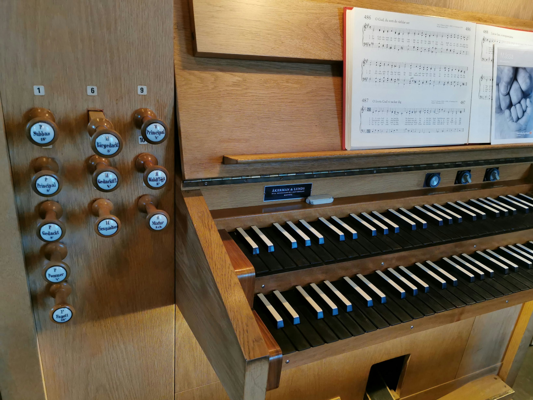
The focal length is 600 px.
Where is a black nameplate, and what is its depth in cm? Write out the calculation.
Pixel: (286, 192)
Edge pixels: (263, 195), (310, 189)
Apparent span = sqrt((310 - 263)^2 + (195 - 189)^2) = 47 px
Actual span ≈ 8.9 cm
Distance = focal length * actual span / apparent span = 600 * 8.9 / 47 = 113.6 cm
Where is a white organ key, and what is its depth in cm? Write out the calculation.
Pixel: (288, 307)
Edge pixels: (276, 291), (299, 323)
Apparent span = sqrt((299 - 276)^2 + (323 - 291)^2) = 39 px
Actual span ≈ 6.6 cm
Distance = focal length * actual span / apparent span = 600 * 6.6 / 39 = 101.5 cm
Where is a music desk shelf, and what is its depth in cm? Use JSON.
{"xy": [372, 152], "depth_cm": 111.6}
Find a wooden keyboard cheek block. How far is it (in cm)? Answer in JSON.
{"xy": [218, 306], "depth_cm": 90.5}
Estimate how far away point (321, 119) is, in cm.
110.9
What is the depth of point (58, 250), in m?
0.968
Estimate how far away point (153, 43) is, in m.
0.942
